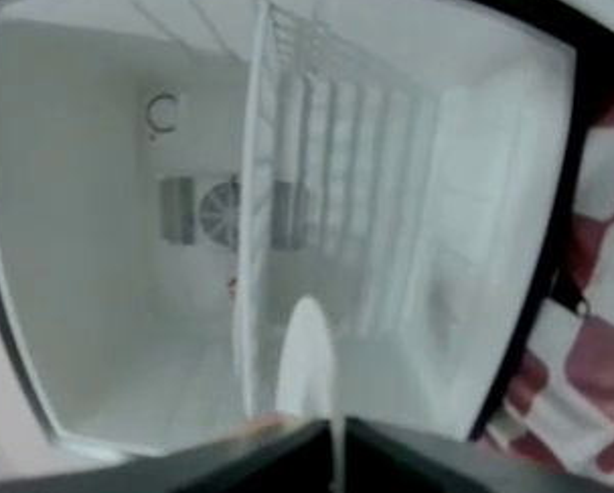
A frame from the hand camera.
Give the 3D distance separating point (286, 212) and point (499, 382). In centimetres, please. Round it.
30 cm
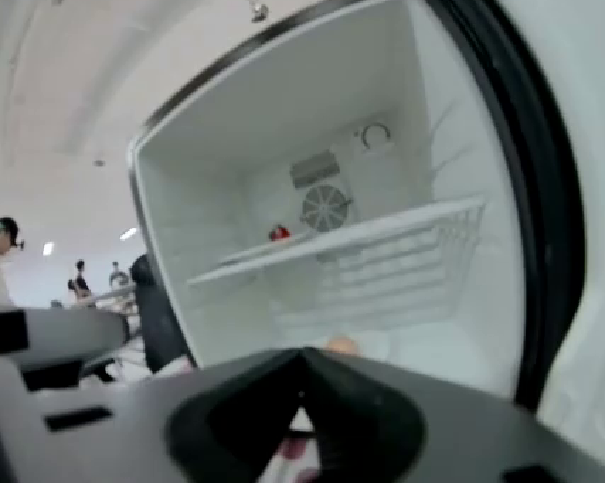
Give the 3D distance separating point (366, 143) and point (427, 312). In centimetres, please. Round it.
31 cm
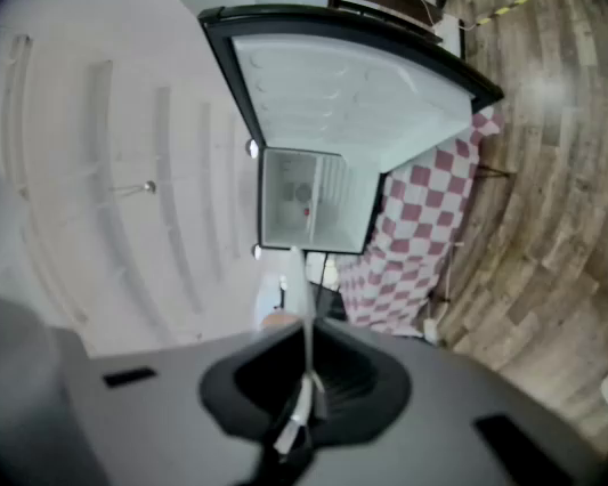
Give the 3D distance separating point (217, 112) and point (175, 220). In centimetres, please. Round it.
246 cm
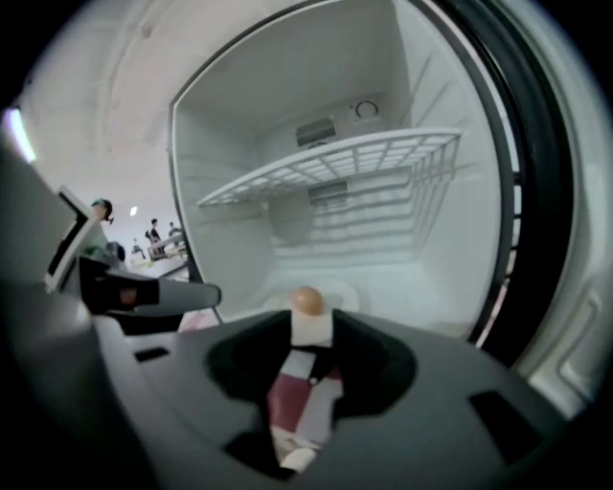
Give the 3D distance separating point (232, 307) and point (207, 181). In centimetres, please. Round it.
24 cm
